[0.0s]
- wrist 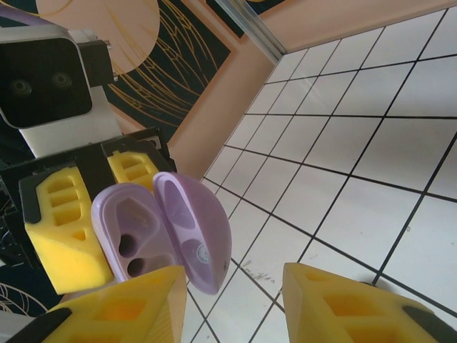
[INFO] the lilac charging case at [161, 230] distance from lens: 102 mm
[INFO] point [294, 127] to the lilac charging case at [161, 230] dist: 489 mm
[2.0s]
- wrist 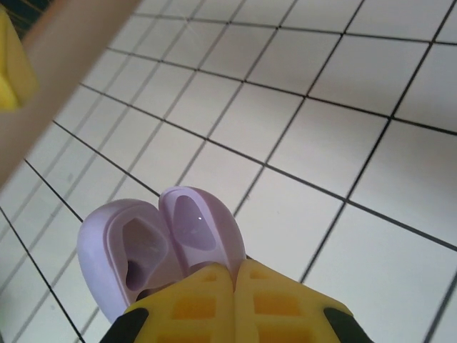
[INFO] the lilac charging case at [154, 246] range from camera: 85 mm
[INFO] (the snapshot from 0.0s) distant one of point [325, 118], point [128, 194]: Point [325, 118]
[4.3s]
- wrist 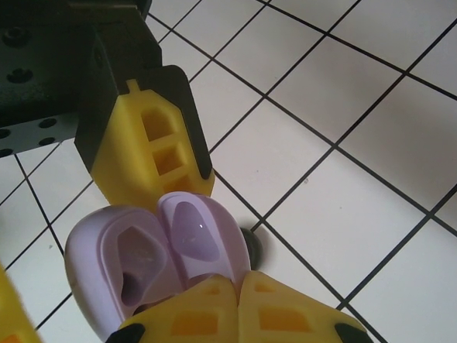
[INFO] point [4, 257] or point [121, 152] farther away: Point [4, 257]
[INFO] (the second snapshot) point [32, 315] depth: 406 mm
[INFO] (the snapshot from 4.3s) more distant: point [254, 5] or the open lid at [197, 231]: Point [254, 5]
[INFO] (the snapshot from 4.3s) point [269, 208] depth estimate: 296 mm
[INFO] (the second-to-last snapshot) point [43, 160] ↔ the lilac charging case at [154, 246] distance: 594 mm
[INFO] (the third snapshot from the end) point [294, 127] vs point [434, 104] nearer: Point [434, 104]
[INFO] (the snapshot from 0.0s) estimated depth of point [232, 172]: 639 mm
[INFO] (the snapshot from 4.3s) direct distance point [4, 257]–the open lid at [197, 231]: 437 mm
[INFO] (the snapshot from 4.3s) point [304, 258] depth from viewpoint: 268 mm
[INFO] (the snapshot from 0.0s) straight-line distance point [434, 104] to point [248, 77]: 535 mm
